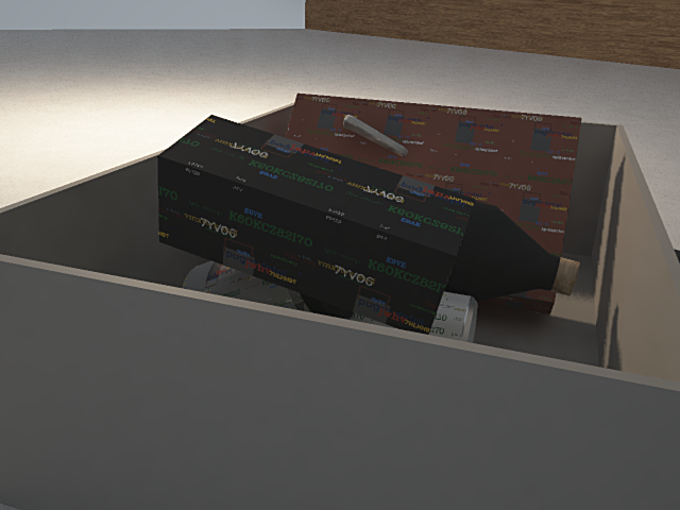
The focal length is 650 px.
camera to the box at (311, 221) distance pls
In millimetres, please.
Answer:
About 390 millimetres
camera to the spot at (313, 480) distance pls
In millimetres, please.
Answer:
About 314 millimetres
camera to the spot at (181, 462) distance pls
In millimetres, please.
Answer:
About 339 millimetres
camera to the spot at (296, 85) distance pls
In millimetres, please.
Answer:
About 2244 millimetres
